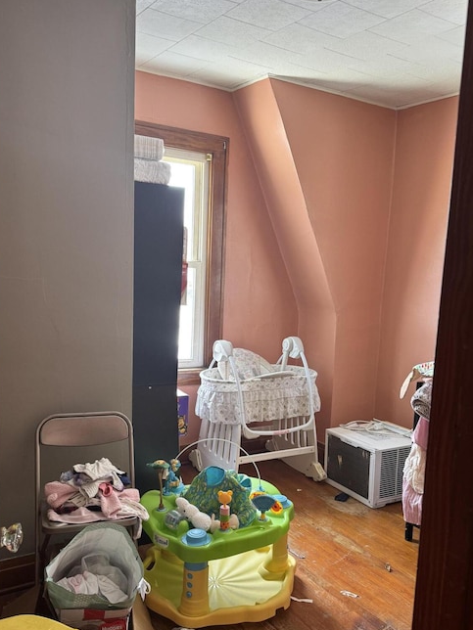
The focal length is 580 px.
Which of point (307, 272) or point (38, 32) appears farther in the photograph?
point (307, 272)

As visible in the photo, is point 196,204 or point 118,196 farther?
point 196,204

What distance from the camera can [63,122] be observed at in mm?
2384

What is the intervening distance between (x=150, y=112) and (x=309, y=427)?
2.15 metres

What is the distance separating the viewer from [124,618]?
1777 mm

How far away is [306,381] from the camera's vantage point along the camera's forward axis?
367cm

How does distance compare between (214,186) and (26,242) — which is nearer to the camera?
(26,242)

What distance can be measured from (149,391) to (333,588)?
121cm

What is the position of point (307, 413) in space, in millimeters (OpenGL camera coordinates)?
(448, -626, -3670)

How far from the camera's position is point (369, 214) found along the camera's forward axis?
13.2 ft

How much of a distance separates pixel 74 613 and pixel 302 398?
215 cm

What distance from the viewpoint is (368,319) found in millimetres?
4128

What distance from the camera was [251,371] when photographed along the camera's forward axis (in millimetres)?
3792

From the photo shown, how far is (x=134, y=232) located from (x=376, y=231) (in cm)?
202

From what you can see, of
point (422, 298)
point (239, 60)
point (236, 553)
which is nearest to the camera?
point (236, 553)

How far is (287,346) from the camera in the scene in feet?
12.4

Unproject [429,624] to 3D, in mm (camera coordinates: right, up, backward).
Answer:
(209, -336, -609)

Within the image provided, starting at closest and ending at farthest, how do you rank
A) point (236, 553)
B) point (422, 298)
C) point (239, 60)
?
point (236, 553) < point (239, 60) < point (422, 298)

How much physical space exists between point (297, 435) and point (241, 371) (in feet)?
1.89

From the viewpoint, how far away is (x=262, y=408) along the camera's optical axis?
3.50 m

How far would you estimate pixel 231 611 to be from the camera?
2.15 m

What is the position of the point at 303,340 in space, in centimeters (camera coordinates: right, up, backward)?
(49, -19, -426)

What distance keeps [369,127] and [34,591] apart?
10.9ft
